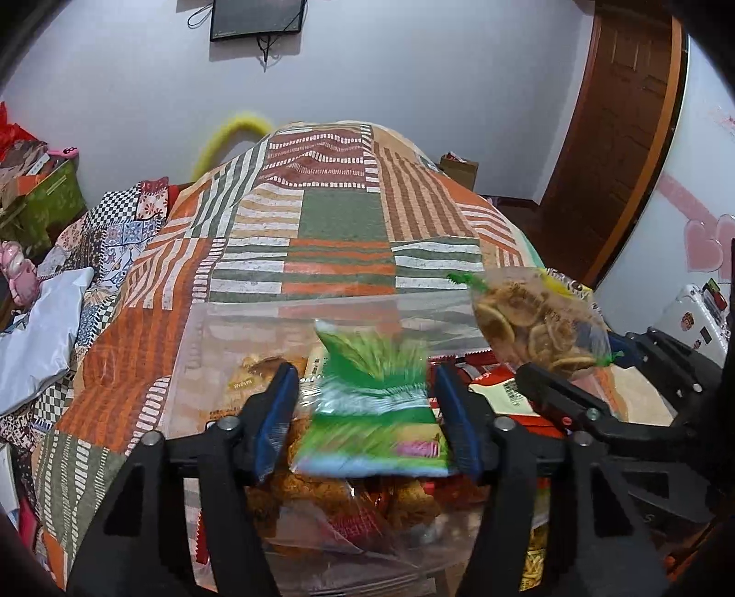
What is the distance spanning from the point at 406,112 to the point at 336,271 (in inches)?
53.82

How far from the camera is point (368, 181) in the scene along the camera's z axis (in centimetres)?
40.3

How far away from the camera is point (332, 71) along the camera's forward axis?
39.24 inches

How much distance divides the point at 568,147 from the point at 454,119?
3.286 ft

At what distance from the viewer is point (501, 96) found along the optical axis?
1263mm

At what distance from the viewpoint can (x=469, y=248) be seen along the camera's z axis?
0.339 meters

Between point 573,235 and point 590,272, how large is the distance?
0.790 meters

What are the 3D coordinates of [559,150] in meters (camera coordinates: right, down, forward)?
(1.453, -1.112, 1.573)

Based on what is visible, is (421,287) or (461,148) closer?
(421,287)

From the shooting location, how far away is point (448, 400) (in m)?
0.094

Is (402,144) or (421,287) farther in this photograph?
(402,144)

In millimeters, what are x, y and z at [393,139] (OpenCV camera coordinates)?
(55, -344, 552)

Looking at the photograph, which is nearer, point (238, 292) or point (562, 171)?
point (238, 292)

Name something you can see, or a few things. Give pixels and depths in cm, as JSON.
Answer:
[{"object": "patchwork quilt", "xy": [340, 216], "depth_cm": 35.5}, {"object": "green packet", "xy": [372, 413], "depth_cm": 9.9}]

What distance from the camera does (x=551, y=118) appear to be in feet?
4.673

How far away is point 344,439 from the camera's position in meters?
0.092

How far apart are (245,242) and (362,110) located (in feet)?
4.085

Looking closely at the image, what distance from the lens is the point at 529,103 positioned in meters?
1.318
